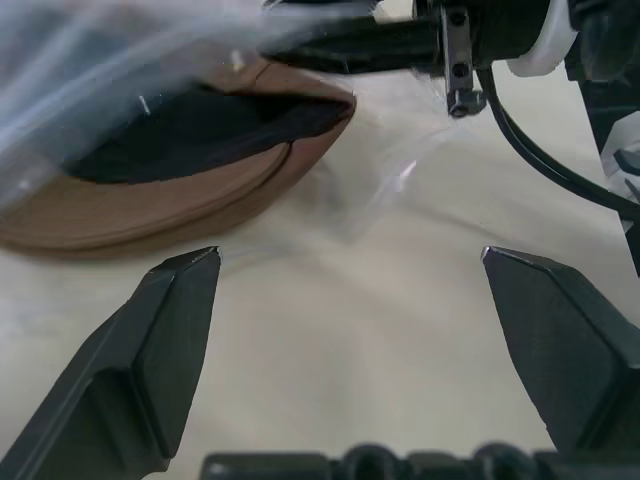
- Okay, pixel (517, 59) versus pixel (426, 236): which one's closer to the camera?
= pixel (517, 59)
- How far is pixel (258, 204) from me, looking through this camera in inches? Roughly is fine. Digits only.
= 8
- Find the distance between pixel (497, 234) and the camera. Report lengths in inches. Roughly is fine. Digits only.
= 9
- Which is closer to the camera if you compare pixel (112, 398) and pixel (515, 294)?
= pixel (112, 398)
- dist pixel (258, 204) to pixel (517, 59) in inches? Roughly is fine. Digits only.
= 5
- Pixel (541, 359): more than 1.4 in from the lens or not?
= Yes.
